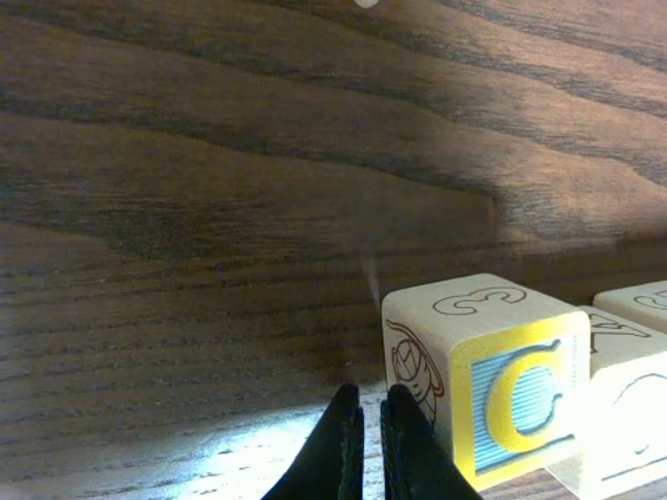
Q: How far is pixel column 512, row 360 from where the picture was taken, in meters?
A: 0.076 m
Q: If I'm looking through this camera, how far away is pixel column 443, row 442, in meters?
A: 0.078 m
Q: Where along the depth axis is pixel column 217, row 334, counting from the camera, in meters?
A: 0.092 m
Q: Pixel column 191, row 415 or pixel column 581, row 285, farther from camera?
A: pixel column 581, row 285
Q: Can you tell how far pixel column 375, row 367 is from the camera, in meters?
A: 0.103 m
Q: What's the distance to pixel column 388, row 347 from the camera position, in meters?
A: 0.097 m
